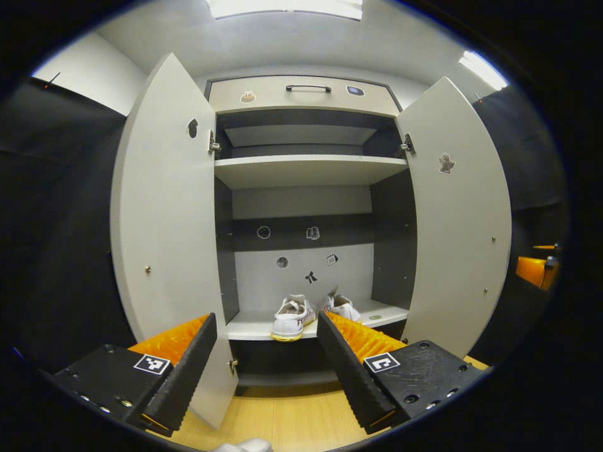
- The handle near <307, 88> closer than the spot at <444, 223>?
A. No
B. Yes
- A. No
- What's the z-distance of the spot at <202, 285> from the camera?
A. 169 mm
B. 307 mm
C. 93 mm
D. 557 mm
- B. 307 mm
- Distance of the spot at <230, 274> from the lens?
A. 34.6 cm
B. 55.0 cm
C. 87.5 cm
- B. 55.0 cm
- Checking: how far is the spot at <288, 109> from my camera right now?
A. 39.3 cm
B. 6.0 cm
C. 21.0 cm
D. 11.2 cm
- A. 39.3 cm
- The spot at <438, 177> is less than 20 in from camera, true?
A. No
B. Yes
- B. Yes
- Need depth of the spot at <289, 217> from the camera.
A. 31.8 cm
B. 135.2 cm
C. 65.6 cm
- C. 65.6 cm
